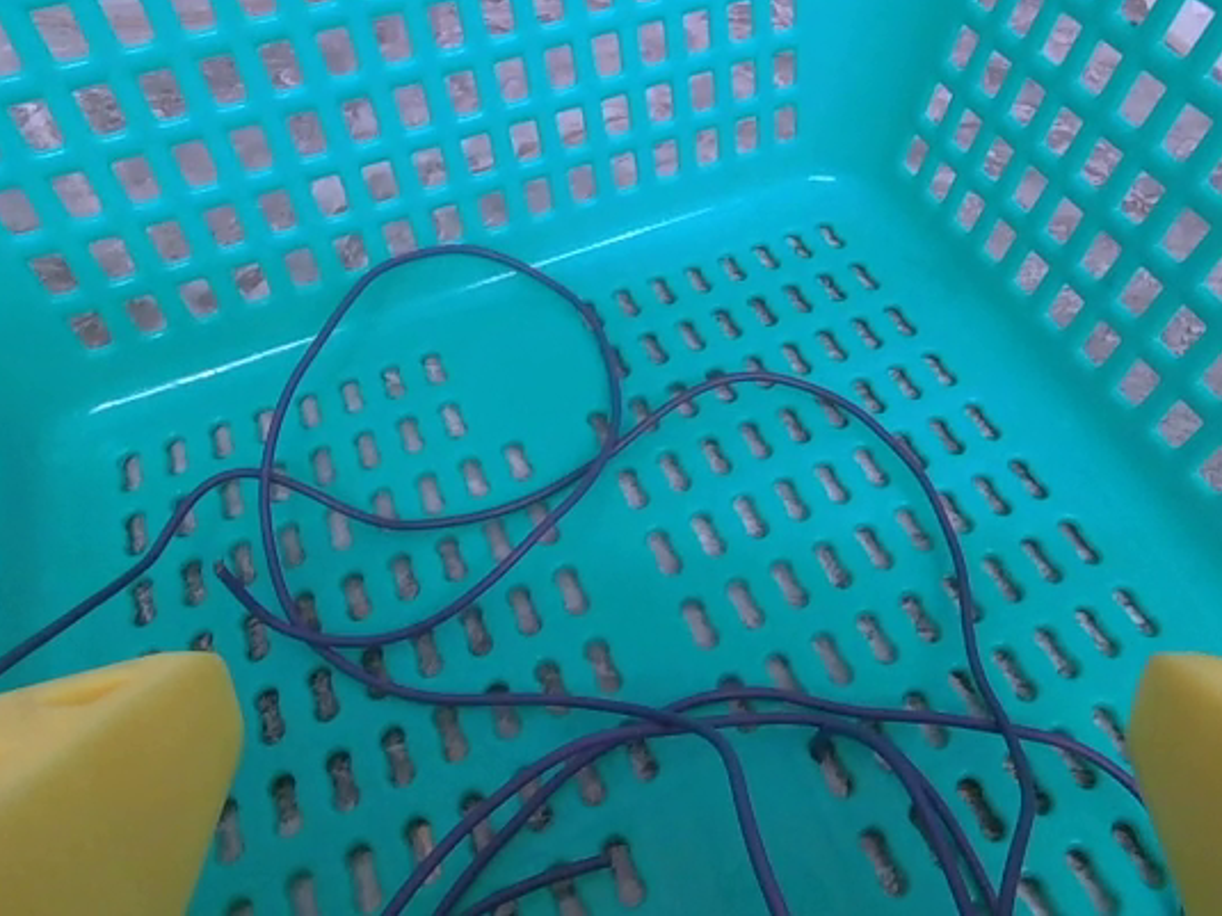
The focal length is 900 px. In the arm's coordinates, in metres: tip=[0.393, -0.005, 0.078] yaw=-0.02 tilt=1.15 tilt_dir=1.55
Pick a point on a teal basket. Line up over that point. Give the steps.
Teal basket: at (885, 26)
Where the gripper would land: (681, 889)
Offset right in the image: about 0.060 m
Offset up in the image: about 0.210 m
Image right, in the arm's axes = (cos(yaw), sin(yaw)) = (cos(-0.02), sin(-0.02)) = (1.000, -0.020)
Image up, in the arm's axes = (-sin(yaw), cos(yaw)) = (0.020, 1.000)
Move = offset right * image right + offset up * image up = 0.060 * (1.000, -0.020) + 0.210 * (0.020, 1.000) = (0.064, 0.209) m
New position = tip + move = (0.393, -0.005) + (0.064, 0.209) = (0.457, 0.204) m
Distance to move = sqrt(0.064^2 + 0.209^2) = 0.219 m
Lined up before the move (within 0.02 m)? 0.219 >= 0.02, so no
